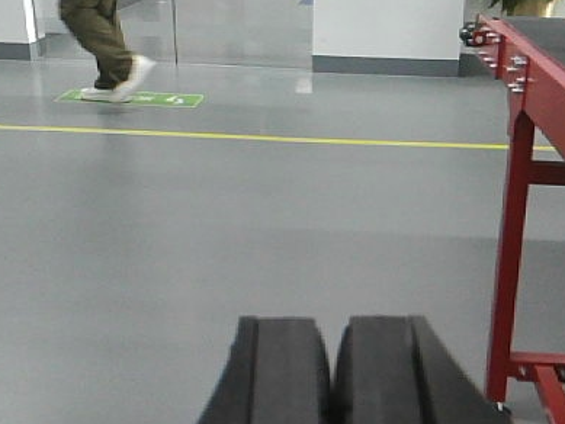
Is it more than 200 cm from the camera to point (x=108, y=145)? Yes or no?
yes

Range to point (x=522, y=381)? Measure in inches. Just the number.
57.5

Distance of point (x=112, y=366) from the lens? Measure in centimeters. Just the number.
169.6

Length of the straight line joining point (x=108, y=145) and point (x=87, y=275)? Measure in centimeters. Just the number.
122.2

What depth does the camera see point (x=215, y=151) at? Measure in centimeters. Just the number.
312.9

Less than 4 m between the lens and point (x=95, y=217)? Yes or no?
yes

